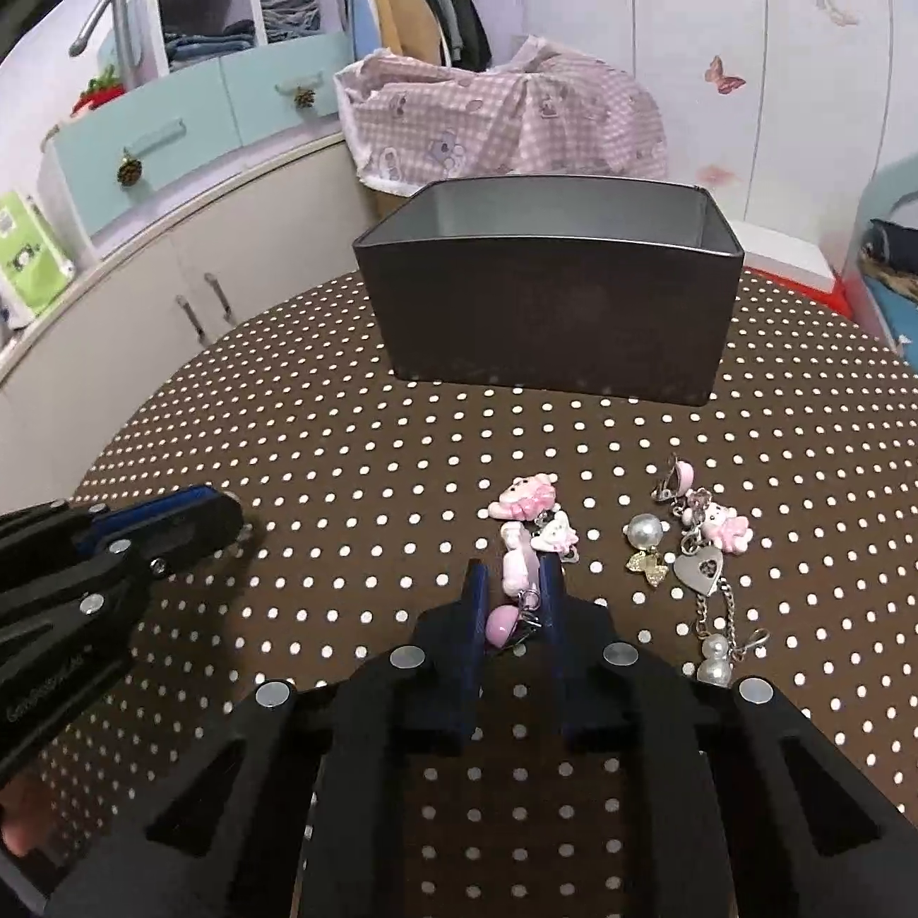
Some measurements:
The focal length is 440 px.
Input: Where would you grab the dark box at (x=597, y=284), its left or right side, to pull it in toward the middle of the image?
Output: left
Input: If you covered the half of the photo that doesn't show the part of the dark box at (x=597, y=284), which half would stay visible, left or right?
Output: right
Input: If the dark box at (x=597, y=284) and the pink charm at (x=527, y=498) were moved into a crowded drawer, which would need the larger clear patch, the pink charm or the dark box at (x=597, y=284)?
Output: the dark box
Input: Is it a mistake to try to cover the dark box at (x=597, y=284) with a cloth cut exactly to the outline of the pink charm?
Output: yes
